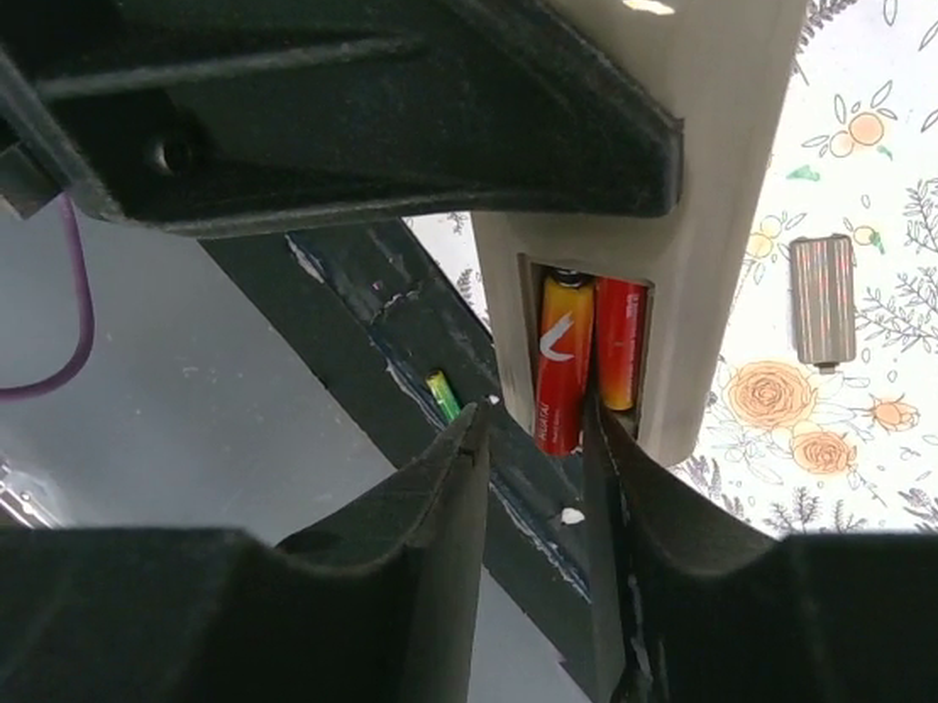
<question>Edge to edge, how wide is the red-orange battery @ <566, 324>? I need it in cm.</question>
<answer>1.0 cm</answer>
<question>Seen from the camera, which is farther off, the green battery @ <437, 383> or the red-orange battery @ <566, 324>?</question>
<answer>The green battery</answer>
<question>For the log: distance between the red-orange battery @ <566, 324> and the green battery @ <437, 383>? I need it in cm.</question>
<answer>26.1 cm</answer>
